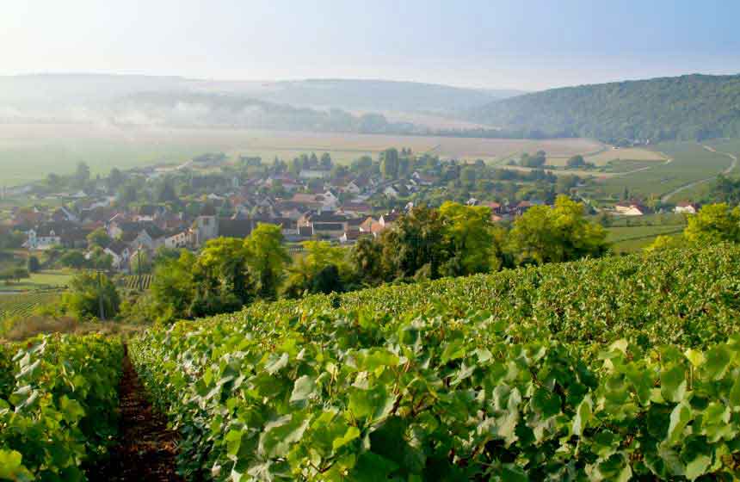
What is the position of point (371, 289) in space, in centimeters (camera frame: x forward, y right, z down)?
(2444, 5, 189)

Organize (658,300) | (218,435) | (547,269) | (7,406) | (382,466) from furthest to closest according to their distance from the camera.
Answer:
(547,269) > (658,300) > (218,435) > (7,406) > (382,466)

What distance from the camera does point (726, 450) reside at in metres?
2.24

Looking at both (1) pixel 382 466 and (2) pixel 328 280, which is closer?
(1) pixel 382 466

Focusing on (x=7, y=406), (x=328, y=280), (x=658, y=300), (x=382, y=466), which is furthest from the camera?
(x=328, y=280)

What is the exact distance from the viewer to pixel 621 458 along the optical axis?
2508 mm

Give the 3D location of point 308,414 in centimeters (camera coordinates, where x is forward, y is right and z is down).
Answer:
(262, -26, 72)

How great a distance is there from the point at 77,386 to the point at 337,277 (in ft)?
129

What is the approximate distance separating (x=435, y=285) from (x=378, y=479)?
1937cm

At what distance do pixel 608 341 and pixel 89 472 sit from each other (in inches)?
347

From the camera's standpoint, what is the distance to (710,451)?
2.29 metres

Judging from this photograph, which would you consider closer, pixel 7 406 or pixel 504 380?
pixel 504 380

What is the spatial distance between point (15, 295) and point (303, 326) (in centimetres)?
7920

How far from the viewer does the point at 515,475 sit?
251cm

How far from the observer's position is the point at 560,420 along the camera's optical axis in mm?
2719

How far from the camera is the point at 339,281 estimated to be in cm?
4453

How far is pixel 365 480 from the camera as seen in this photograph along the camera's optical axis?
2244 mm

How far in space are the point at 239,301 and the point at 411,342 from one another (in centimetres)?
4174

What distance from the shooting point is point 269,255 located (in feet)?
160

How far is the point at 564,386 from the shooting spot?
3.01 metres

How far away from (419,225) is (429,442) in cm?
4054

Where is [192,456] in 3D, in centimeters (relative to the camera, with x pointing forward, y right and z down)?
(590, -167, 202)

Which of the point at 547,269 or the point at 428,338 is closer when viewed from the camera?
the point at 428,338
